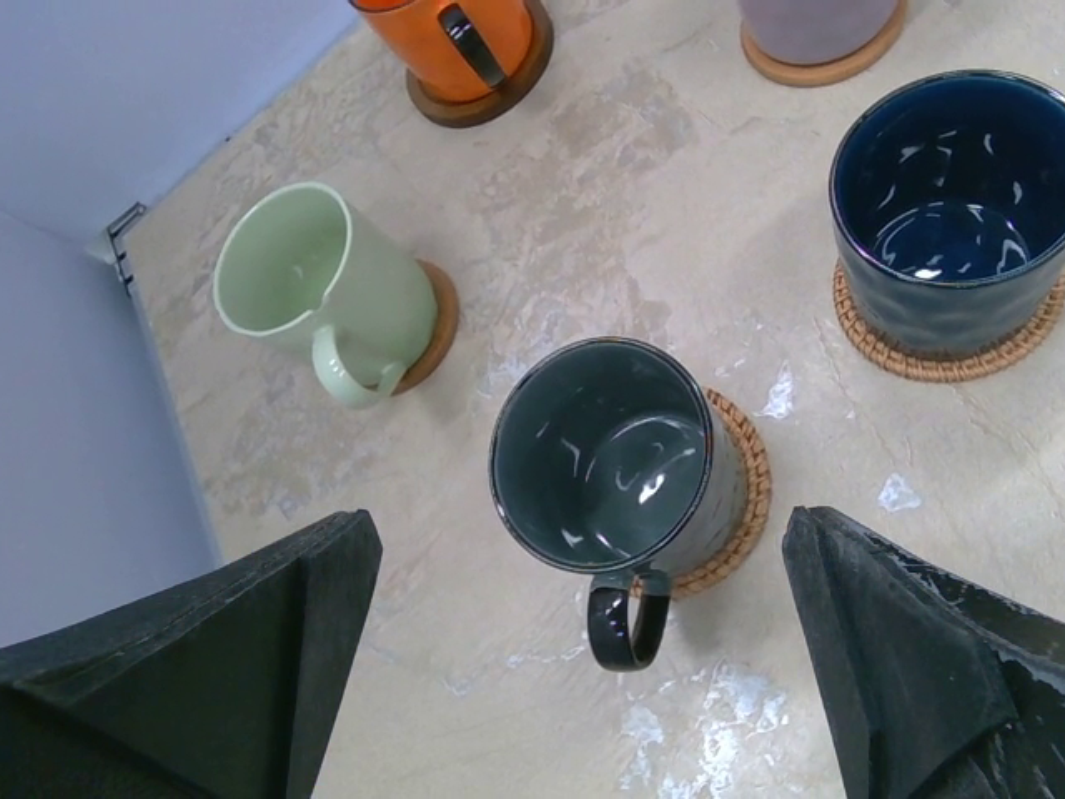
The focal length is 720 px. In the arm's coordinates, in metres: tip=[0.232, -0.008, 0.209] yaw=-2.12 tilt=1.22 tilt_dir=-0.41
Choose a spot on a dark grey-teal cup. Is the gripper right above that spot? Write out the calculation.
Dark grey-teal cup: pixel (618, 483)
Where the gripper would land: (760, 607)
Error right in the image: about -0.062 m
Error up in the image: about 0.059 m
Image right, in the arm's axes = (cos(yaw), sin(yaw)) = (cos(-2.12), sin(-2.12)) = (-0.522, -0.853)
Image up, in the arm's axes = (-sin(yaw), cos(yaw)) = (0.853, -0.522)
Move = error right * image right + error up * image up = -0.062 * (-0.522, -0.853) + 0.059 * (0.853, -0.522) = (0.083, 0.022) m
Goal = tip + move = (0.232, -0.008) + (0.083, 0.022) = (0.315, 0.014) m
Length of the move = sqrt(0.083^2 + 0.022^2) = 0.086 m
Lined up (within 0.02 m)? 0.086 >= 0.02, so no
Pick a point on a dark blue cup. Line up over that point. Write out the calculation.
Dark blue cup: pixel (975, 162)
Where the gripper would land: (760, 607)
Error right in the image: about 0.112 m
Error up in the image: about 0.168 m
Image right, in the arm's axes = (cos(yaw), sin(yaw)) = (cos(-2.12), sin(-2.12)) = (-0.522, -0.853)
Image up, in the arm's axes = (-sin(yaw), cos(yaw)) = (0.853, -0.522)
Move = error right * image right + error up * image up = 0.112 * (-0.522, -0.853) + 0.168 * (0.853, -0.522) = (0.085, -0.183) m
Goal = tip + move = (0.232, -0.008) + (0.085, -0.183) = (0.317, -0.191) m
Length of the move = sqrt(0.085^2 + (-0.183)^2) = 0.202 m
Lined up to begin with (within 0.02 m)? 0.202 >= 0.02, so no
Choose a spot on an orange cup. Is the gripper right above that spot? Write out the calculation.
Orange cup: pixel (461, 42)
Where the gripper would land: (760, 607)
Error right in the image: about -0.126 m
Error up in the image: about 0.294 m
Image right, in the arm's axes = (cos(yaw), sin(yaw)) = (cos(-2.12), sin(-2.12)) = (-0.522, -0.853)
Image up, in the arm's axes = (-sin(yaw), cos(yaw)) = (0.853, -0.522)
Move = error right * image right + error up * image up = -0.126 * (-0.522, -0.853) + 0.294 * (0.853, -0.522) = (0.317, -0.046) m
Goal = tip + move = (0.232, -0.008) + (0.317, -0.046) = (0.549, -0.054) m
Length of the move = sqrt(0.317^2 + (-0.046)^2) = 0.320 m
Lined up (within 0.02 m)? 0.320 >= 0.02, so no
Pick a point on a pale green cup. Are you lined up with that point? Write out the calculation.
Pale green cup: pixel (363, 325)
Where the gripper would land: (760, 607)
Error right in the image: about -0.180 m
Error up in the image: about 0.139 m
Image right, in the arm's axes = (cos(yaw), sin(yaw)) = (cos(-2.12), sin(-2.12)) = (-0.522, -0.853)
Image up, in the arm's axes = (-sin(yaw), cos(yaw)) = (0.853, -0.522)
Move = error right * image right + error up * image up = -0.180 * (-0.522, -0.853) + 0.139 * (0.853, -0.522) = (0.213, 0.081) m
Goal = tip + move = (0.232, -0.008) + (0.213, 0.081) = (0.445, 0.073) m
Length of the move = sqrt(0.213^2 + 0.081^2) = 0.228 m
Lined up (within 0.02 m)? 0.228 >= 0.02, so no
